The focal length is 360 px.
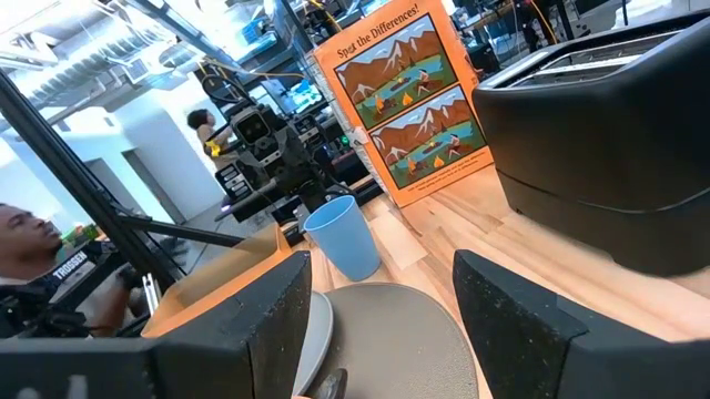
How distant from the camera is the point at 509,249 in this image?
390mm

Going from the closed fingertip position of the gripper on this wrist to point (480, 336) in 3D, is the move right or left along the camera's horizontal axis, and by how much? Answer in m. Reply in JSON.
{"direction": "right", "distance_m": 0.021}

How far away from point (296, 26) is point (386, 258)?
0.861m

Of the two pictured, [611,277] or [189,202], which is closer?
[611,277]

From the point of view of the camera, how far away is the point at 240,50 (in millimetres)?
5021

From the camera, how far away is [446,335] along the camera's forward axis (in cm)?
32.9

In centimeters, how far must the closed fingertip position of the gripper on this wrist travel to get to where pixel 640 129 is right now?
23.1

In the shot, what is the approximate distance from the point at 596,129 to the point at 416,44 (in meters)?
0.358

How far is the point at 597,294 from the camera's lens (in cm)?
28.7

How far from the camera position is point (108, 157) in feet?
15.562

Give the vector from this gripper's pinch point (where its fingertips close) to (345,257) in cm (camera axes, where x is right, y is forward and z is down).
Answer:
(-1.9, 36.5, 5.5)

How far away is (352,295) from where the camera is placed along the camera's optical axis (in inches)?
18.39

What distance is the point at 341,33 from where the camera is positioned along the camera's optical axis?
1.782 ft

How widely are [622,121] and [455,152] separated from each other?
14.25 inches

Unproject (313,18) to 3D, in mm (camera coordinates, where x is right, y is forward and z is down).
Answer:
(-146, 1346, -690)

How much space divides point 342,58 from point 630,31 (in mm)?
365

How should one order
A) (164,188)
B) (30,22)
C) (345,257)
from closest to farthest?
(345,257)
(30,22)
(164,188)

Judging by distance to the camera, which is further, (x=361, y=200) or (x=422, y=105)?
(x=361, y=200)

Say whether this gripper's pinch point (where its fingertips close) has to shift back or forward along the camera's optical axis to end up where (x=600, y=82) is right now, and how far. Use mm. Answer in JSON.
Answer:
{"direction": "forward", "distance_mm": 130}

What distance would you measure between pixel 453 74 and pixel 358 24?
164mm

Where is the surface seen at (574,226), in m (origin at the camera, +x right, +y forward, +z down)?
(0.207, 0.334, 0.023)

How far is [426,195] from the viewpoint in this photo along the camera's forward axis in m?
0.625

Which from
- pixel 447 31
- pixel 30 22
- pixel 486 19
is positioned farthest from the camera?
pixel 486 19

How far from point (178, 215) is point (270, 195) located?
5.273 metres

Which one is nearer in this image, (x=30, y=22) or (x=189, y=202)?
(x=30, y=22)

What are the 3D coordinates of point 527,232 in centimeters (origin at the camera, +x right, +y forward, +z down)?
(19.6, 40.1, 3.4)

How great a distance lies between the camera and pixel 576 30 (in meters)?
4.342
